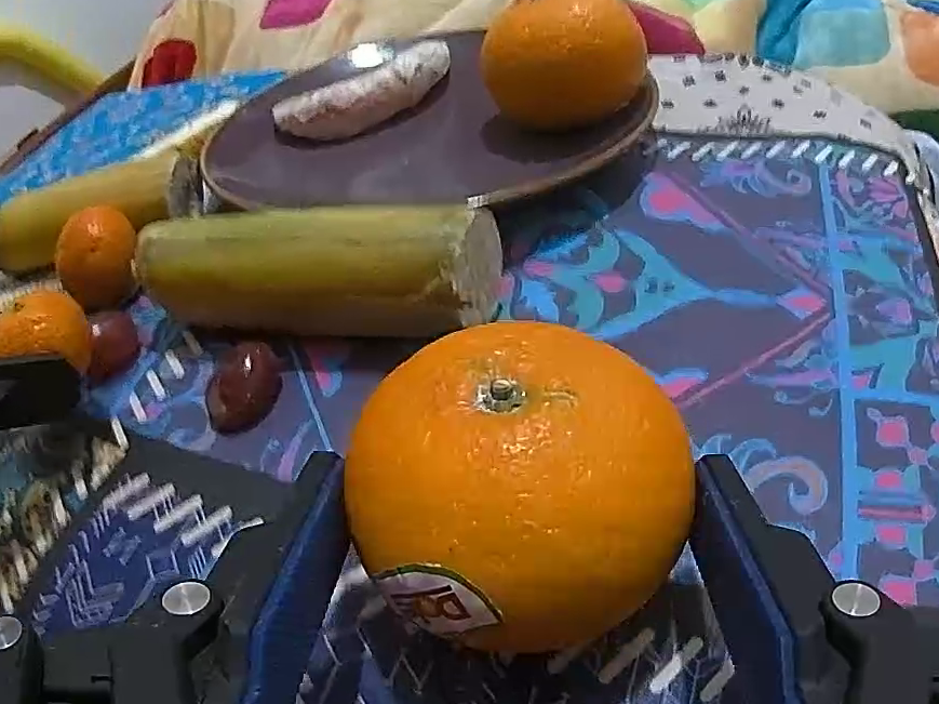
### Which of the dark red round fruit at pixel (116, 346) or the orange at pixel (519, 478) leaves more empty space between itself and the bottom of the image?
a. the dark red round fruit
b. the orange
a

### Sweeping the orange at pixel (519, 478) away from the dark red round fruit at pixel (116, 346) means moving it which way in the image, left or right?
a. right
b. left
a

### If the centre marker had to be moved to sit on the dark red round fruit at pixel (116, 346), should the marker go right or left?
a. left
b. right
a

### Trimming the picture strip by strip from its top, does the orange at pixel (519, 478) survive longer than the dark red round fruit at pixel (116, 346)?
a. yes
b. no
a

